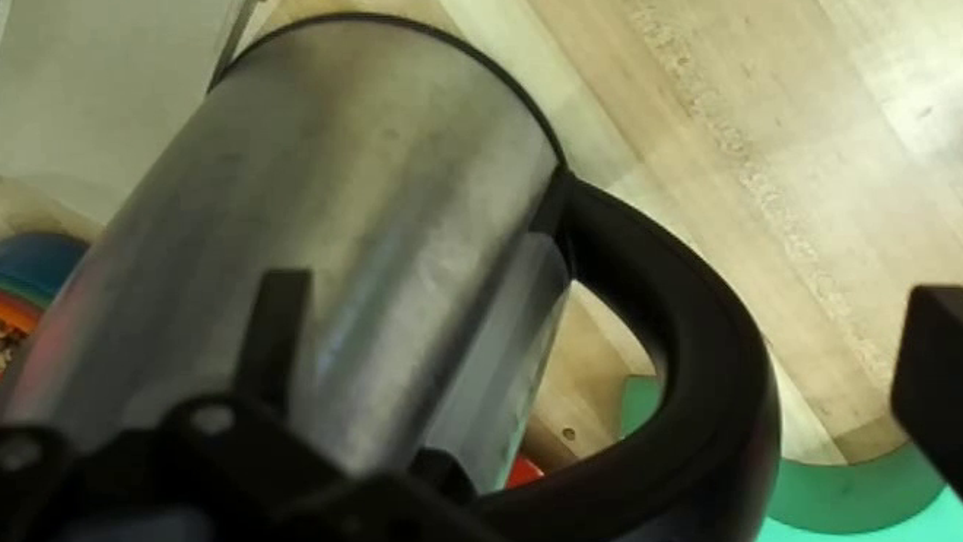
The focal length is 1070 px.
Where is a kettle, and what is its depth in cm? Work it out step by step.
Location: (362, 164)
Edges: (124, 205), (769, 363)
Span in the image = √((769 − 124)² + (363 − 205)²) = 664 px
Physical span ≈ 18.6 cm
Depth = focal length × physical span / span in the image = 1070 × 18.6 / 664 = 30.0 cm
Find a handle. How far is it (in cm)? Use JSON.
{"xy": [667, 495], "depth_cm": 23.3}
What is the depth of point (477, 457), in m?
0.28
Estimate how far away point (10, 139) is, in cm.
44.4
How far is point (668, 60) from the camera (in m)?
0.36
